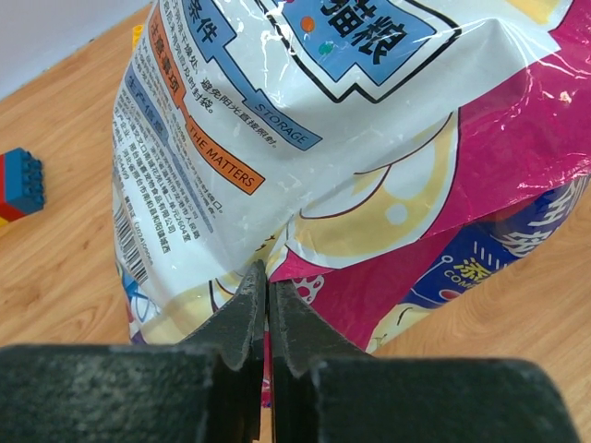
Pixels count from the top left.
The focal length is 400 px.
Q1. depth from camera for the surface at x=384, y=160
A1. 109 mm

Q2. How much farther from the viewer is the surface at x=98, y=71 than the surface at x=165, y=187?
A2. 320 mm

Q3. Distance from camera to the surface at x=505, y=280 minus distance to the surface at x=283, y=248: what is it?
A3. 193 mm

